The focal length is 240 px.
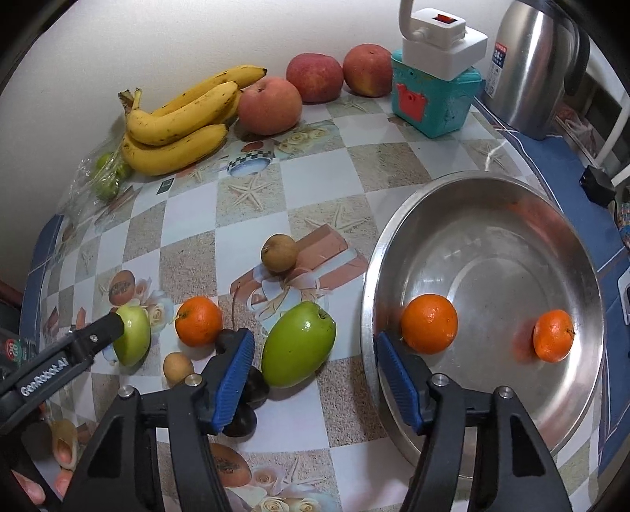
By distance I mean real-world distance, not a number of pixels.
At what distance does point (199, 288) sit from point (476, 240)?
9.23 inches

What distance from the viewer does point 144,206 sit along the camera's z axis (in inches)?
9.33

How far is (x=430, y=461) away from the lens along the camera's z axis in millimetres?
41

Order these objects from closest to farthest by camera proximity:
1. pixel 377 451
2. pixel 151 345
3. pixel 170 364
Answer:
pixel 377 451
pixel 170 364
pixel 151 345

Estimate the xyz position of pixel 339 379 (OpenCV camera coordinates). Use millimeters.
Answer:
(17, 72, 148)

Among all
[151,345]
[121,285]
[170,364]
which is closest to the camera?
[170,364]

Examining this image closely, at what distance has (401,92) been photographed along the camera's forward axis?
194mm

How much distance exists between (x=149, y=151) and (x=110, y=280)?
0.168 meters

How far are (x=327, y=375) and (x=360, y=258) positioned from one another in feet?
0.284

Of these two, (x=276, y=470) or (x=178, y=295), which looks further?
(x=178, y=295)

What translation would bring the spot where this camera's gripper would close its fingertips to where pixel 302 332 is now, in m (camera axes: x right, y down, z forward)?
(-0.007, -0.003, 0.002)

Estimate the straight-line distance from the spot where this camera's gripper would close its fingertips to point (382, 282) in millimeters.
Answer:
50

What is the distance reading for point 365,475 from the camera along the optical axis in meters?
0.118

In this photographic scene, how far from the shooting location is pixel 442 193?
0.504 feet

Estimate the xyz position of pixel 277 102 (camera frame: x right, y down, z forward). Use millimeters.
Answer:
(-37, -172, 201)

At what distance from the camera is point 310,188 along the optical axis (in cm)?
20.4

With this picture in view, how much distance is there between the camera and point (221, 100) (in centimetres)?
20.7

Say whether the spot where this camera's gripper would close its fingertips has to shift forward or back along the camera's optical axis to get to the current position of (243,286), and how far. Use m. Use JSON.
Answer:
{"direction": "forward", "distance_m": 0.051}

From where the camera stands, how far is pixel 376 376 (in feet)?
0.380

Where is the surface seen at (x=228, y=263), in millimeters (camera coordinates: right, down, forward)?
(-70, -6, 190)

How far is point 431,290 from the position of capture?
0.158 m

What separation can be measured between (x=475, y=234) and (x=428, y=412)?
16.2 centimetres

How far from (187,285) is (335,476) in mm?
192

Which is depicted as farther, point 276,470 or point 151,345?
point 151,345

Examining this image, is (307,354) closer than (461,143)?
Yes

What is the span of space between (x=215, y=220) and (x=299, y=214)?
80 millimetres

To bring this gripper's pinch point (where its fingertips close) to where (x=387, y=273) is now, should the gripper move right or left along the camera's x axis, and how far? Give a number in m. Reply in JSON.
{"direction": "right", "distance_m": 0.043}
